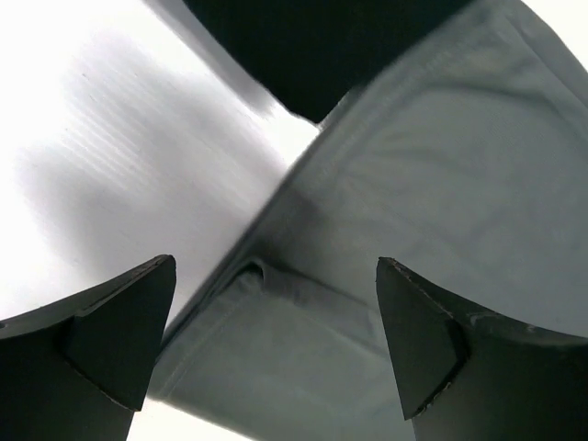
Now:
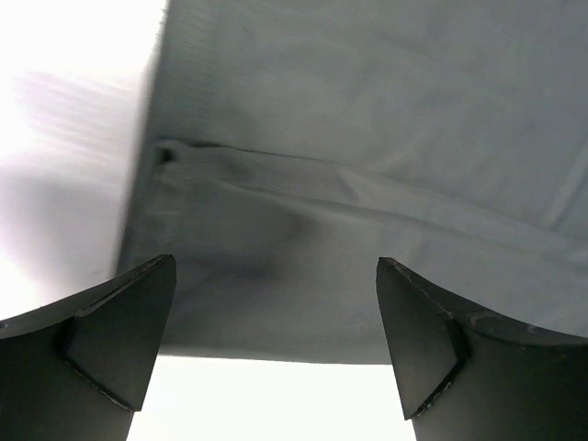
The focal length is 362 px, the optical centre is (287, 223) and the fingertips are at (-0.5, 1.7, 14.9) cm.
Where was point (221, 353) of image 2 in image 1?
[220, 421]
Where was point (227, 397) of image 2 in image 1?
out of view
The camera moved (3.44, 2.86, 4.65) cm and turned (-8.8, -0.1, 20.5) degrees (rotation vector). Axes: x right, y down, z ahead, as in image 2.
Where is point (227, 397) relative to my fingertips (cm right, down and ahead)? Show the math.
In image 1: out of view, so can't triangulate
Estimated depth ≈ 23.5 cm
Right of the camera = (x - centre x) × depth / focal length = (227 - 287) × 23.5 / 362 = -3.9 cm
Down from the camera = (y - centre y) × depth / focal length = (397 - 223) × 23.5 / 362 = 11.3 cm
Offset = (right, down, depth) - fingertips = (-3.9, 11.3, 23.5) - (-0.5, 1.7, 14.9) = (-3.4, 9.6, 8.6) cm
Would closing now pinch that exact spot? no
